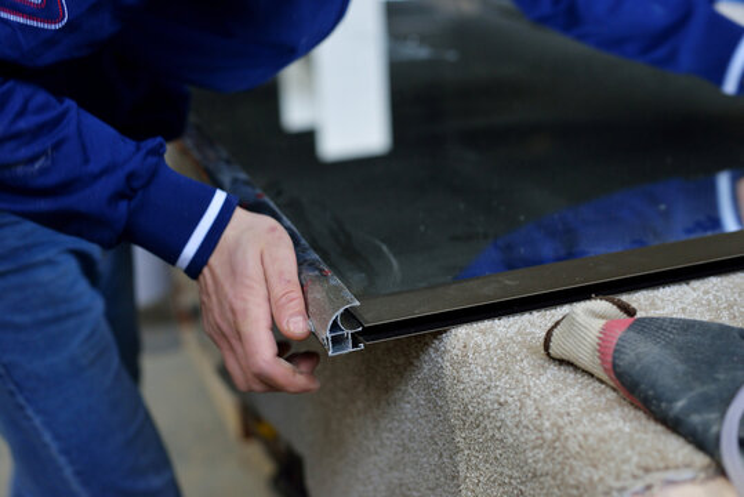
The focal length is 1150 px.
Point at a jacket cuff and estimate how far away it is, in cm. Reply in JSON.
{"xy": [178, 218], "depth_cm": 82.8}
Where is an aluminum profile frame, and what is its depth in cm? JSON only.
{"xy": [308, 261], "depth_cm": 82.3}
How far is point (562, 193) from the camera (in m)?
1.057
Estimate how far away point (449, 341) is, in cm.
76.9
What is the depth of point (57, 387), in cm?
96.1
